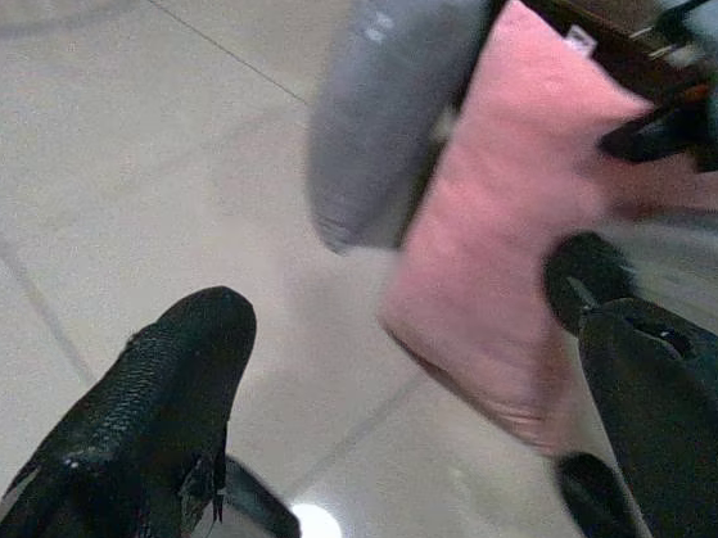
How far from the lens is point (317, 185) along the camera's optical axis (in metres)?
0.746

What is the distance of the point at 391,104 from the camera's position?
2.018 ft

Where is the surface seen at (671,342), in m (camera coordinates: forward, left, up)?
(0.078, -0.047, -0.011)

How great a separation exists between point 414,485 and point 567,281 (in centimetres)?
31.3

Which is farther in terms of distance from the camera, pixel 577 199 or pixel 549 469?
pixel 549 469

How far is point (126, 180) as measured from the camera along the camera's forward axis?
881 millimetres

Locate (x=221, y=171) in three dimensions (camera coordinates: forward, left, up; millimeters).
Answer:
(891, 231, 164)

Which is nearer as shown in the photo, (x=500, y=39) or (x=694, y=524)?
(x=694, y=524)

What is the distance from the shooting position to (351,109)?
63.6 centimetres

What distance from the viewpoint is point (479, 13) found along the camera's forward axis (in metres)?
0.559

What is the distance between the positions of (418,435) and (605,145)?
0.384m

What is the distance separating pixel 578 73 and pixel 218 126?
2.238 feet

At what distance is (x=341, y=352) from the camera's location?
686 mm

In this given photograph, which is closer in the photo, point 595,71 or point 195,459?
point 195,459

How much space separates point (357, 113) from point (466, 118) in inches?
5.62

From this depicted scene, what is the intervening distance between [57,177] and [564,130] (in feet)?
2.648

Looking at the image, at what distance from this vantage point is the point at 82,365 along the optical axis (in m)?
0.670

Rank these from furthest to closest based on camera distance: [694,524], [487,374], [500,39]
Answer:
[487,374], [500,39], [694,524]

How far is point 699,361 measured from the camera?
0.072m

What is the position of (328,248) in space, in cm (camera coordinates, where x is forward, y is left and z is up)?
(79.1, 4.6, 3.1)

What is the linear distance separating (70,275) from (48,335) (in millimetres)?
101

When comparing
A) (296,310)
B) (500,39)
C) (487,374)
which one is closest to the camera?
(500,39)

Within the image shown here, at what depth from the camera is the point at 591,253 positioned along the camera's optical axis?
0.392 m
